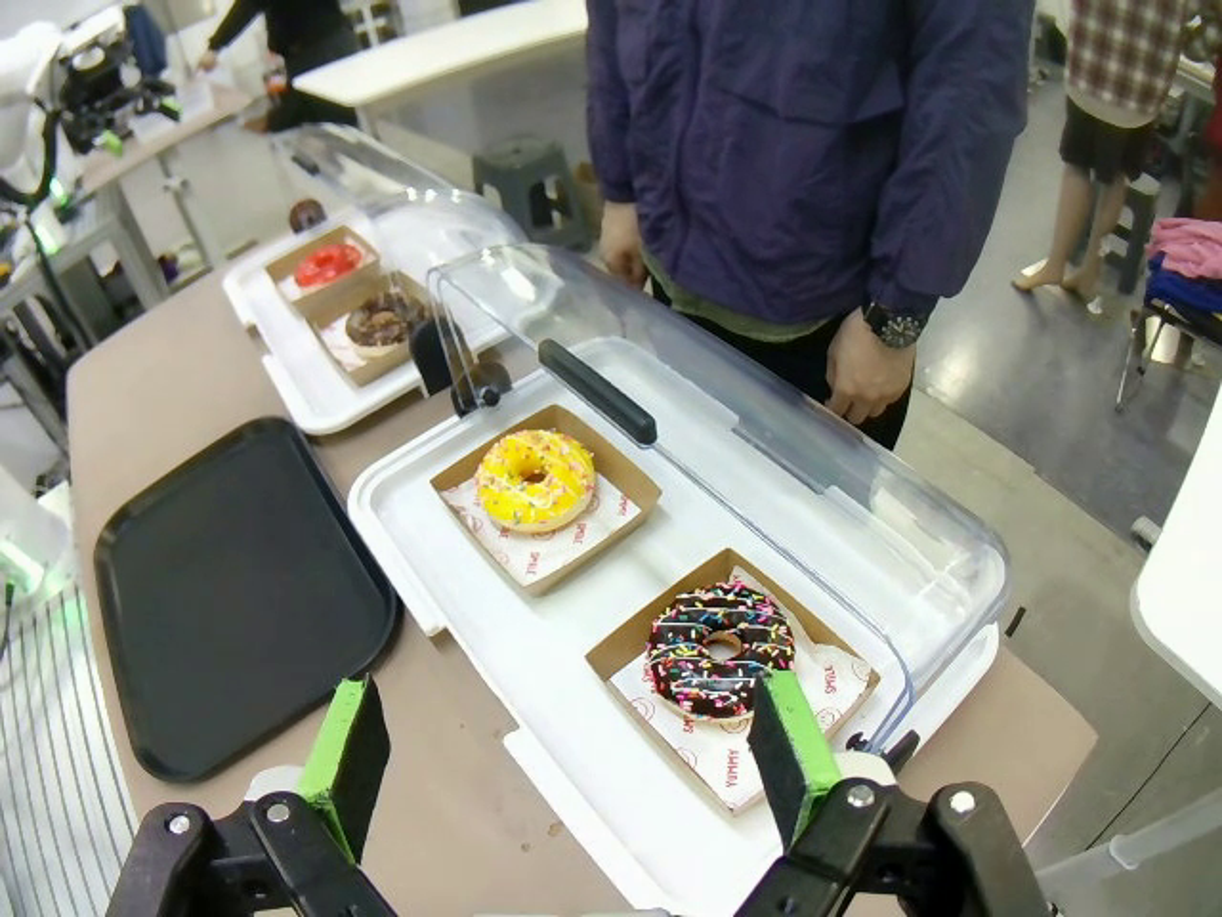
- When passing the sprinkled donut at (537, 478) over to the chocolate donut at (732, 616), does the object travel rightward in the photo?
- yes
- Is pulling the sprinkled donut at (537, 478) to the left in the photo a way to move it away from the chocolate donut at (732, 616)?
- yes
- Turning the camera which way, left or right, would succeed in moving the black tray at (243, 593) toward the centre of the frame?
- left
